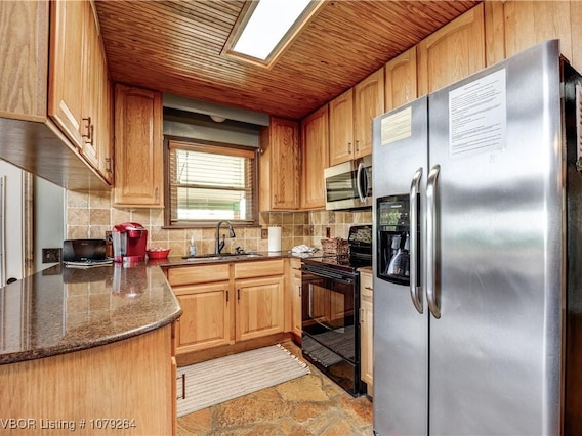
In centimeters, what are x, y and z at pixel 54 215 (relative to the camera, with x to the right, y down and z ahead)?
(-196, -2, 255)

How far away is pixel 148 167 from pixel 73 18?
5.08 feet

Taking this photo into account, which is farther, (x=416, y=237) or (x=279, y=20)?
(x=279, y=20)

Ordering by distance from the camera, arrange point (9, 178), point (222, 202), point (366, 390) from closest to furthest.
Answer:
point (366, 390) < point (9, 178) < point (222, 202)

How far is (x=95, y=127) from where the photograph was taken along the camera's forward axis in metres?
1.78

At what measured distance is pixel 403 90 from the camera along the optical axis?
202 cm

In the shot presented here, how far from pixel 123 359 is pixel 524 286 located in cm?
123

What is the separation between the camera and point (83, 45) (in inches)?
55.0

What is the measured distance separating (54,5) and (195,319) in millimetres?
2183

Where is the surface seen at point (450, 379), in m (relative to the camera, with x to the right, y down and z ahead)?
(0.65, 0.65, 1.16)

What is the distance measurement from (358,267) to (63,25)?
6.23ft

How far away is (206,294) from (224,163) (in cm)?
147

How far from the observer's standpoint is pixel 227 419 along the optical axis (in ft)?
5.98

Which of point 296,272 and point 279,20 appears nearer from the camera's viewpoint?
point 279,20

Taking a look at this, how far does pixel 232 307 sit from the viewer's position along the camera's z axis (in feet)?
8.78

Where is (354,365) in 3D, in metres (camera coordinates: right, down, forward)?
(0.44, 1.02, 2.00)

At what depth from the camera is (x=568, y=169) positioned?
928 millimetres

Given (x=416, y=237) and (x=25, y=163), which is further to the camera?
(x=25, y=163)

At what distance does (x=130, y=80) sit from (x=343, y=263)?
2299 millimetres

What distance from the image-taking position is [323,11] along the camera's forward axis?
1.66 m

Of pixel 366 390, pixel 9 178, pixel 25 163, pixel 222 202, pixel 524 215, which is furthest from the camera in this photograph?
pixel 222 202

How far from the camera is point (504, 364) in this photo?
0.98 metres

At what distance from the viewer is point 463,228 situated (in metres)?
1.10
